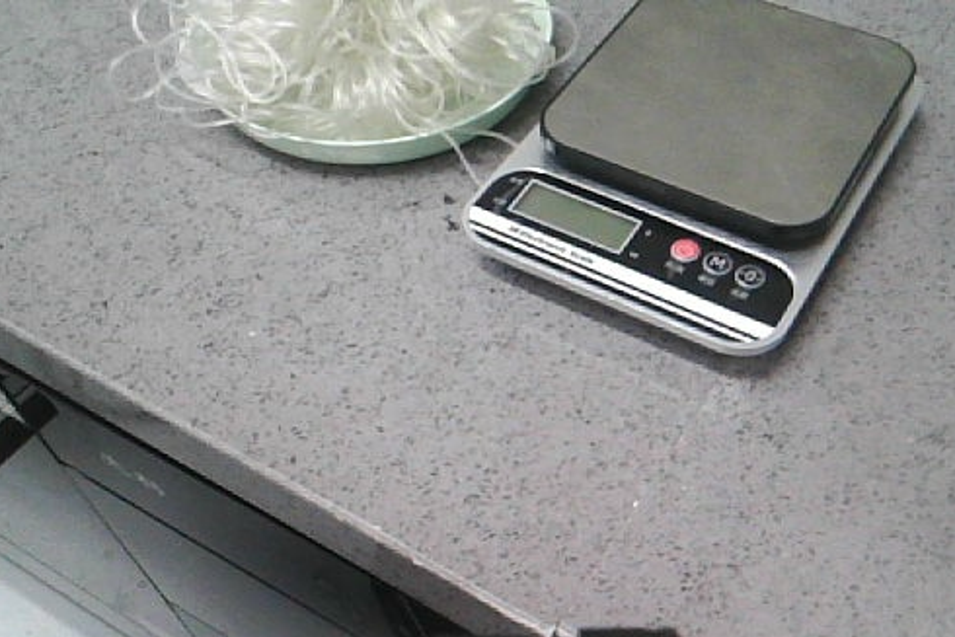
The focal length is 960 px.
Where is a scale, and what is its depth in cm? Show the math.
Pixel: (688, 184)
Edge pixels: (572, 79), (844, 235)
Apparent size = √((844 − 572)² + (235 − 79)²) = 314 px
True size ≈ 14.1 cm
Distance from the camera = focal length × true size ÷ apparent size = 960 × 14.1 ÷ 314 = 43.1 cm
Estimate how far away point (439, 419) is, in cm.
37.9
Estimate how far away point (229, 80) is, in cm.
43.7
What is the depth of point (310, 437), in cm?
37.5
